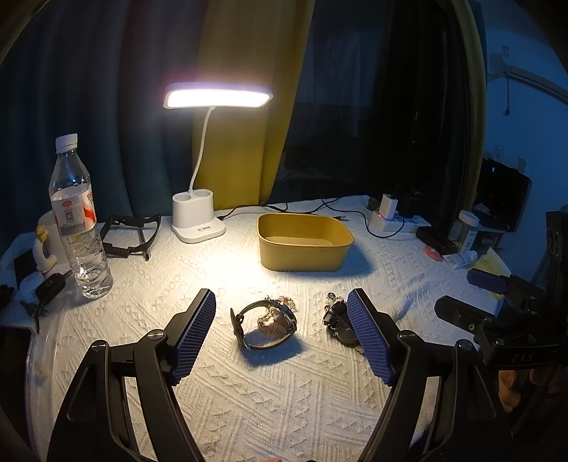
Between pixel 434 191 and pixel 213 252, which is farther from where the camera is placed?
pixel 434 191

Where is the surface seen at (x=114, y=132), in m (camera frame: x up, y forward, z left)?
(0.205, 0.316, 0.343)

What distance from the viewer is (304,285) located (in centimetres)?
33.1

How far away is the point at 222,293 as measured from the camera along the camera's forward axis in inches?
11.54

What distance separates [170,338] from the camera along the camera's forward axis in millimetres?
71

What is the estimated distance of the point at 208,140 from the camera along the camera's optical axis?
17.20 inches

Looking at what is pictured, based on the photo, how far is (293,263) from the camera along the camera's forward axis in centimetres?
34.3

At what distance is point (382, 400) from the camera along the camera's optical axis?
0.164 m

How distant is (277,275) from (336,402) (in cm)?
21.6

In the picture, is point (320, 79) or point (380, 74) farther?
point (380, 74)

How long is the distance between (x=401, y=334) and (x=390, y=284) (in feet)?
1.026

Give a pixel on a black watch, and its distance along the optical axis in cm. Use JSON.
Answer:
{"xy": [340, 323], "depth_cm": 23.5}

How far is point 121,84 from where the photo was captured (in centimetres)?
27.4

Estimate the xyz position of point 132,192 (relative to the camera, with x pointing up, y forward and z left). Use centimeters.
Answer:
(9.2, 41.4, 34.6)

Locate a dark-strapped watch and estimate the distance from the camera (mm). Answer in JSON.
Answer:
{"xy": [264, 323], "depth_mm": 256}

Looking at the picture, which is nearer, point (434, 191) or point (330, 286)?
point (330, 286)

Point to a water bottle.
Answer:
(80,220)

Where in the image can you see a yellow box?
(304, 242)

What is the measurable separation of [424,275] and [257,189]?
1.461ft

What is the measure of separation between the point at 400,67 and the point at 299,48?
0.865 meters

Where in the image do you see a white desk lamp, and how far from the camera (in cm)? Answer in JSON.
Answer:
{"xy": [197, 221], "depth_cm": 42.9}

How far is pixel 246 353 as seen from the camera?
21.5 centimetres
